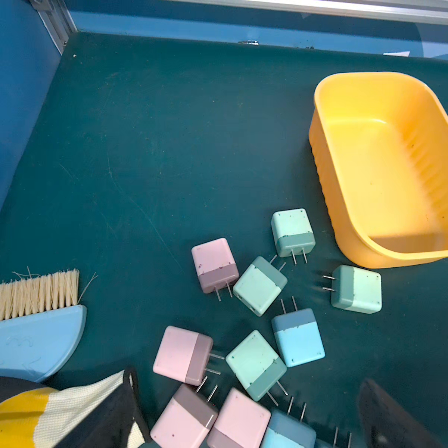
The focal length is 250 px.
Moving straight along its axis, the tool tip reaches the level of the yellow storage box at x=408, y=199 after 25.0 cm.
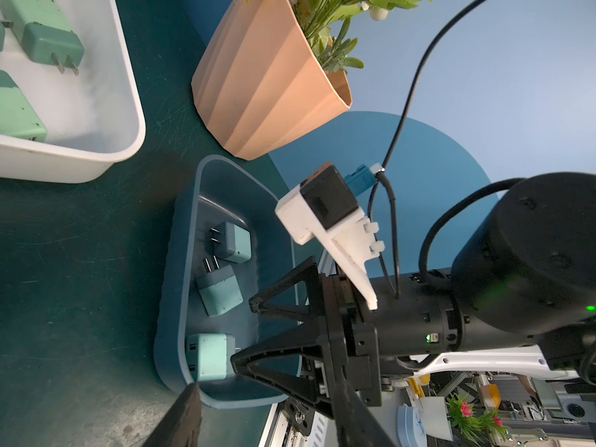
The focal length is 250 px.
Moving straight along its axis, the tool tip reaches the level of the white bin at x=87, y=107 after 20.3 cm.
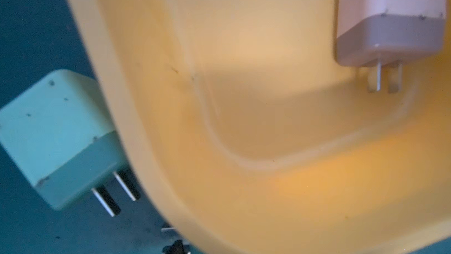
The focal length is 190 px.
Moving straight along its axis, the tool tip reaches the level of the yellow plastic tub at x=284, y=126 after 3.7 cm.
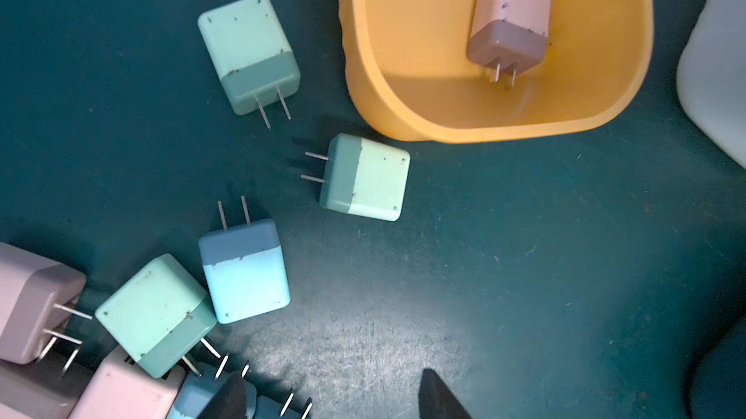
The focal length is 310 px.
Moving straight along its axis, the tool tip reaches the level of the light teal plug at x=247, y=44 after 11.4 cm.
